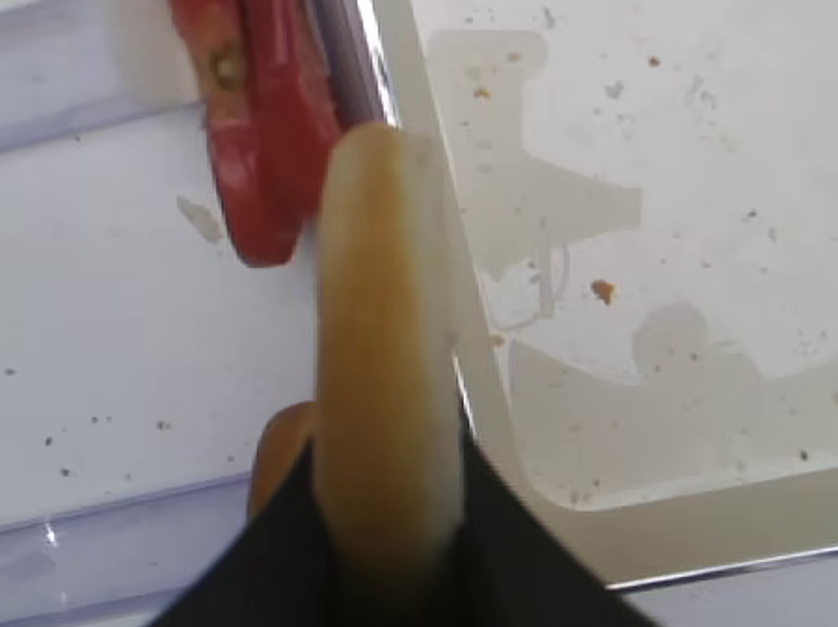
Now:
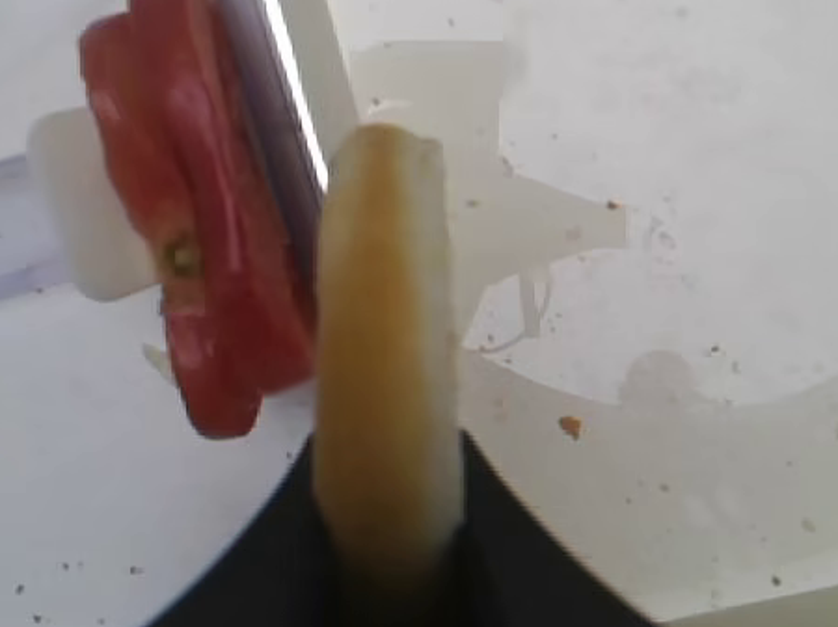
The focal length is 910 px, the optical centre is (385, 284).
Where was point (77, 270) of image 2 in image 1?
[121, 79]
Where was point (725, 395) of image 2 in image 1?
[762, 263]
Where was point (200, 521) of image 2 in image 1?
[228, 378]
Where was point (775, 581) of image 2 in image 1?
[803, 456]
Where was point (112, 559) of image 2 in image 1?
[141, 413]
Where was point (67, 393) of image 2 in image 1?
[102, 243]
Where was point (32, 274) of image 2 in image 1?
[71, 119]
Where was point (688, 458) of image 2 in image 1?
[720, 327]
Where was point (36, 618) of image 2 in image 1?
[64, 472]
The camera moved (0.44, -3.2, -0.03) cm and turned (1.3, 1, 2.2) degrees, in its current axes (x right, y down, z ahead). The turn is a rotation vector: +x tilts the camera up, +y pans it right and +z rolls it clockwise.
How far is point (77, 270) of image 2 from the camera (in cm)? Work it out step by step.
Same point in image 1: (121, 79)
Lens distortion: small
Without the rotation = (121, 79) rotated by (-1.3, -1, -2.2) degrees = (98, 110)
Shift in y = 110 - 270 = -160 px
Pixels from centre = 110 - 284 = -174 px
Depth = (focal length * move down - pixels from centre * move ahead) / shift = (910 * (-3.2) - (-174) * (-0.03)) / (-160) = (-2912 - 5.22) / (-160) = -2917.22 / (-160) = 18.2 cm
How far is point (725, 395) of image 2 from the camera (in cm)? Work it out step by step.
Same point in image 1: (762, 263)
Lens distortion: small
Without the rotation = (762, 263) rotated by (-1.3, -1, -2.2) degrees = (743, 270)
Shift in y = 270 - 395 = -125 px
Pixels from centre = 270 - 284 = -14 px
Depth = (focal length * move down - pixels from centre * move ahead) / shift = (910 * (-3.2) - (-14) * (-0.03)) / (-125) = (-2912 - 0.42) / (-125) = -2912.42 / (-125) = 23.3 cm
